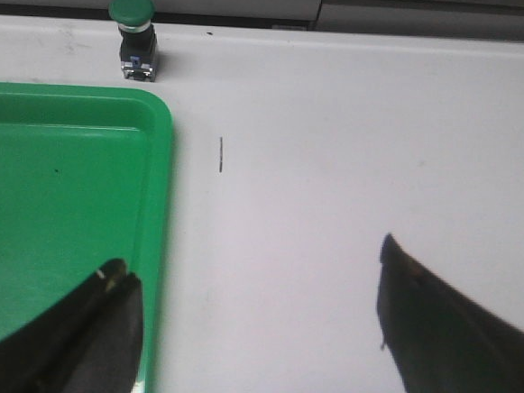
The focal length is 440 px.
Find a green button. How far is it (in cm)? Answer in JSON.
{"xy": [129, 9], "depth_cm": 37.8}
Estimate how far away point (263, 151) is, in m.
0.41
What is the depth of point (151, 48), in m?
0.41
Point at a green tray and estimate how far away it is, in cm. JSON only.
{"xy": [65, 163], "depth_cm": 37.5}
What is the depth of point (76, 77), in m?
0.43
